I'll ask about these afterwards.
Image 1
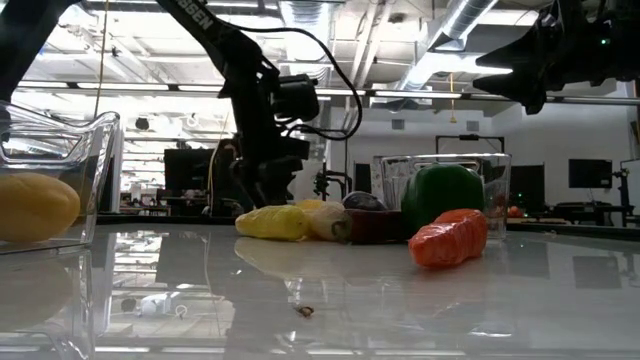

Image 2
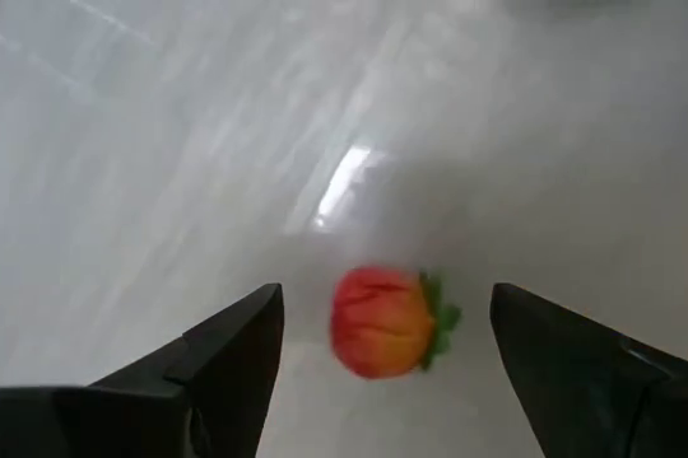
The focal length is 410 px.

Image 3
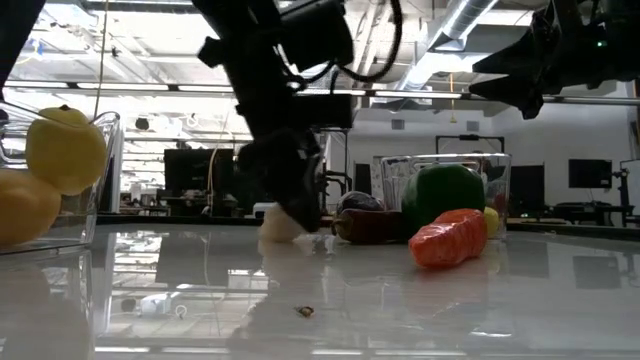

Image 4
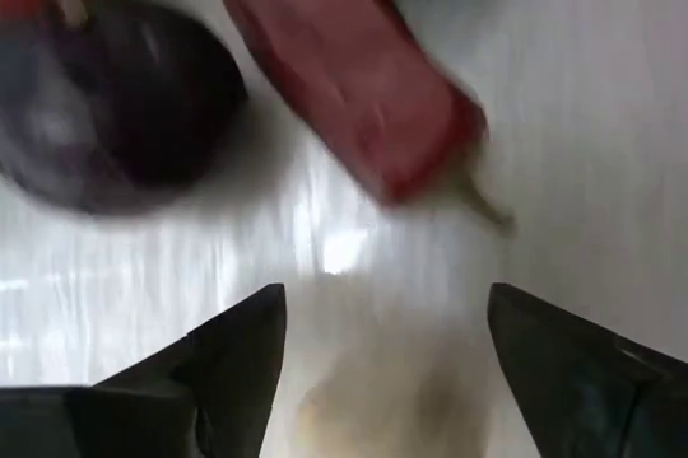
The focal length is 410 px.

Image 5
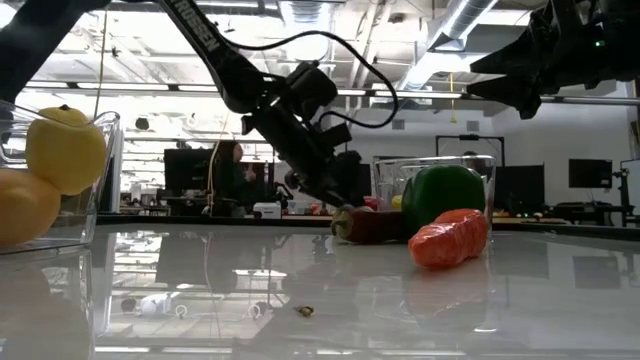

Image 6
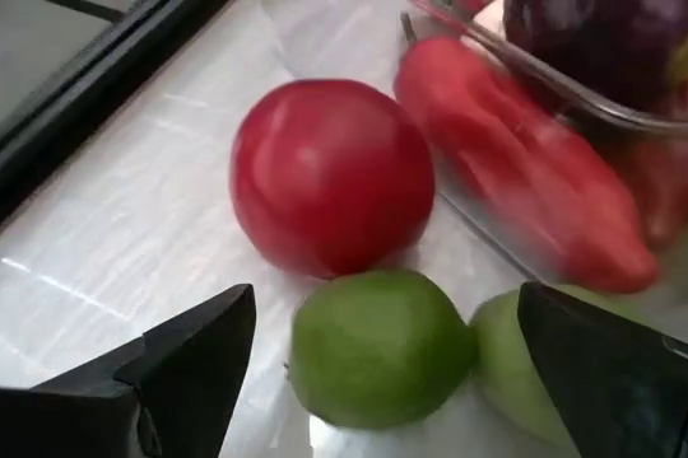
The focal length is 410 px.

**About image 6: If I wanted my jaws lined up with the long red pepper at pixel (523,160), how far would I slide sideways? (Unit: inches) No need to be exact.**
2 right

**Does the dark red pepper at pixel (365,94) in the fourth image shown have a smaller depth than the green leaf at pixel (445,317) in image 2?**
yes

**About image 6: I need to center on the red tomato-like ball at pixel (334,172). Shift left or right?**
left

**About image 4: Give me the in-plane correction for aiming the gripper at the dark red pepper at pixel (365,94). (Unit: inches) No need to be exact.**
0 left; 2 up

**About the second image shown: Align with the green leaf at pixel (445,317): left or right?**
right

